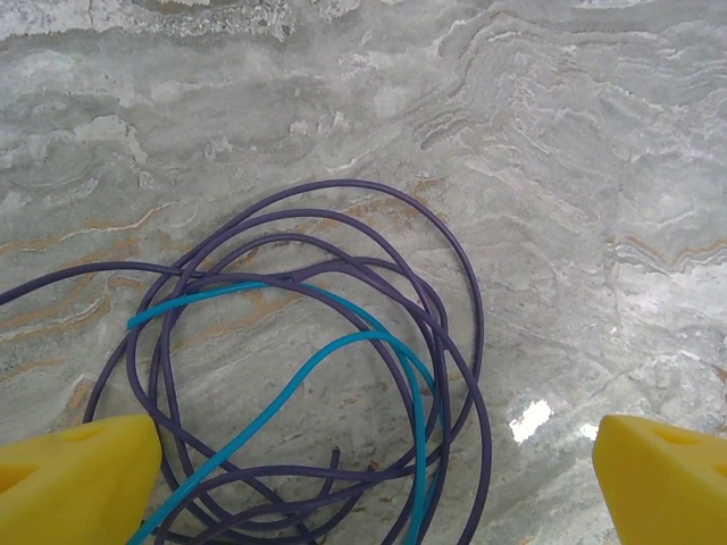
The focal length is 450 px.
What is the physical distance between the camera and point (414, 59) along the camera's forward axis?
0.436 ft

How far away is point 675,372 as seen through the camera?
0.130 meters

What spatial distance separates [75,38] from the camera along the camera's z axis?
0.386 feet

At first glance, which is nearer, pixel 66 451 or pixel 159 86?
pixel 66 451

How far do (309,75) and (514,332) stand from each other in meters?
0.093

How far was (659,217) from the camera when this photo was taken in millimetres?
138

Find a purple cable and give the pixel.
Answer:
[460, 267]

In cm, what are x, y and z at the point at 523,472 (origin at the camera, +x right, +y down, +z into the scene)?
(4.1, 5.3, 11.8)

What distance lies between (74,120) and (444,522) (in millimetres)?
141

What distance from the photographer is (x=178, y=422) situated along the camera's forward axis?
0.349 ft

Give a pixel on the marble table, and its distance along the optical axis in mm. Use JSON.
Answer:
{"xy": [591, 148], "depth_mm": 138}

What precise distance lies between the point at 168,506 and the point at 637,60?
7.42 inches

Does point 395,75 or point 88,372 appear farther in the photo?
point 395,75

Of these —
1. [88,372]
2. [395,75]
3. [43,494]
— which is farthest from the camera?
[395,75]

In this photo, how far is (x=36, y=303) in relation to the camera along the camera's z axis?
0.106 meters

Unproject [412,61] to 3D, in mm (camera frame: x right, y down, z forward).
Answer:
(13, -63, 133)

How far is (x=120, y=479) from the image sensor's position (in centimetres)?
8.2

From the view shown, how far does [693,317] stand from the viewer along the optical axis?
13.4cm

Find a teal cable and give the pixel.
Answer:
[329,352]
